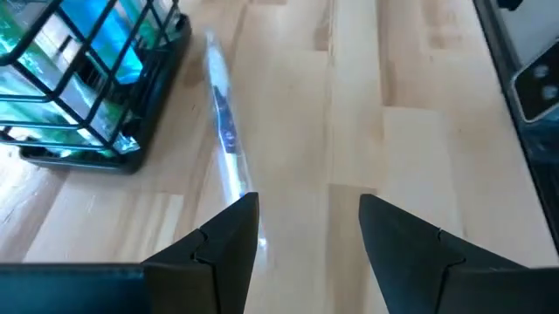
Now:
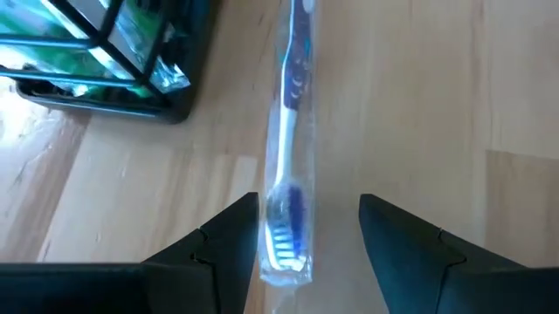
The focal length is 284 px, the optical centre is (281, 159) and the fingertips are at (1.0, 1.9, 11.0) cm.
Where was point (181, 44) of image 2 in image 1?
[137, 124]
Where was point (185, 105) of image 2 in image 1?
[136, 163]
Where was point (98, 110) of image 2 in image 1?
[76, 166]
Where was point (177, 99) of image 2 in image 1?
[131, 158]
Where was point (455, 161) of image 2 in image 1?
[310, 192]
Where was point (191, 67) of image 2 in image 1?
[142, 138]
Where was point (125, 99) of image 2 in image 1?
[96, 159]
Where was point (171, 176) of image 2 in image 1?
[124, 210]
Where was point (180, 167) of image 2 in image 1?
[130, 203]
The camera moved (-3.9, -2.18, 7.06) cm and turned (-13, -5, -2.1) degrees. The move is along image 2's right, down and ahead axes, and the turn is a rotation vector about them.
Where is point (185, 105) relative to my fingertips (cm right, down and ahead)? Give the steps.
Match in image 1: (136, 163)
Lens distortion: small, but the parallax is too slight for a reliable depth
Depth by eye ≈ 13.2 cm
Right of the camera = (x − centre x) × depth ÷ focal length = (185 − 281) × 13.2 ÷ 284 = -4.5 cm
Down from the camera = (y − centre y) × depth ÷ focal length = (105 − 159) × 13.2 ÷ 284 = -2.5 cm
From the fingertips = (right, down, depth) − fingertips = (-4.5, -2.5, 13.2) − (1.0, 1.9, 11.0) = (-5.5, -4.4, 2.2) cm
Between the fingers? no
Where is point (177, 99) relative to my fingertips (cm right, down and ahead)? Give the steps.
Match in image 1: (131, 158)
Lens distortion: small, but the parallax is too slight for a reliable depth
Depth by eye ≈ 12.7 cm
Right of the camera = (x − centre x) × depth ÷ focal length = (177 − 281) × 12.7 ÷ 284 = -4.7 cm
Down from the camera = (y − centre y) × depth ÷ focal length = (99 − 159) × 12.7 ÷ 284 = -2.7 cm
From the fingertips = (right, down, depth) − fingertips = (-4.7, -2.7, 12.7) − (1.0, 1.9, 11.0) = (-5.7, -4.6, 1.7) cm
Between the fingers? no
